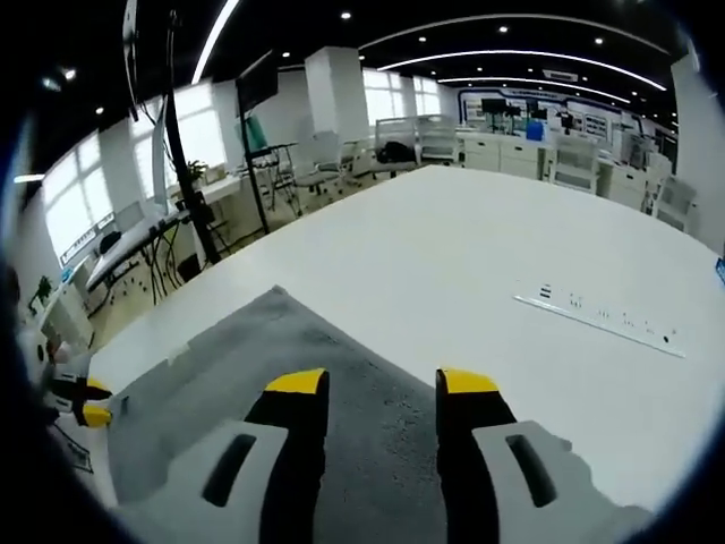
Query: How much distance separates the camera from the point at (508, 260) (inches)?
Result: 11.7in
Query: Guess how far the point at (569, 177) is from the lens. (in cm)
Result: 159.6cm
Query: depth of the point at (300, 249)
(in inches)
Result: 15.8in
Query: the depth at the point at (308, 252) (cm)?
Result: 39.0cm
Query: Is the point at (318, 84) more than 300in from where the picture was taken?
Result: no
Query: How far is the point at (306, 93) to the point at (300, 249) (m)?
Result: 4.973m
